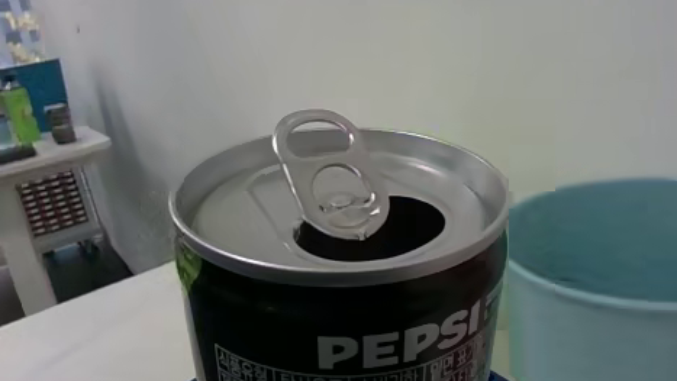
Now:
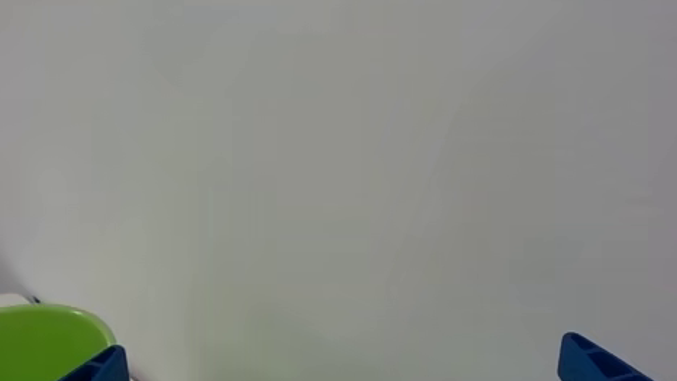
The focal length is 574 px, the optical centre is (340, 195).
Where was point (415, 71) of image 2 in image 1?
out of view
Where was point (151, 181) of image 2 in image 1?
[438, 92]
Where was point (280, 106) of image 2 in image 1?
[557, 9]
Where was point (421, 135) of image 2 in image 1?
[664, 5]
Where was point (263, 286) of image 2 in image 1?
[524, 153]
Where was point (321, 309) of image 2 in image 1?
[573, 159]
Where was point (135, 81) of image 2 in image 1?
[438, 17]
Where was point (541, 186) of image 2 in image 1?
out of view
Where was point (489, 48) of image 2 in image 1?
out of view
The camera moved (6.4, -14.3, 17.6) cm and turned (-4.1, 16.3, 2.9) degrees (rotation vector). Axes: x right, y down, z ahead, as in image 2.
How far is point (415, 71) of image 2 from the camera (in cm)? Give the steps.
Match in image 1: out of view, so can't triangulate
Depth ≈ 23.7 cm
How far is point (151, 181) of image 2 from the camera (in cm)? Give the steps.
Match in image 1: (438, 92)
Lens distortion: small
Without the rotation = (438, 92) rotated by (4.1, -16.3, -2.9) degrees = (267, 49)
Disparity in y = 49 − 181 = -132 px
Pixels from centre = 49 − 195 = -146 px
Depth = (focal length × move down − pixels from centre × move ahead) ÷ disparity = (574 × (-14.3) − (-146) × 17.6) ÷ (-132) = (-8208.2 − (-2569.6)) ÷ (-132) = -5638.6 ÷ (-132) = 42.7 cm
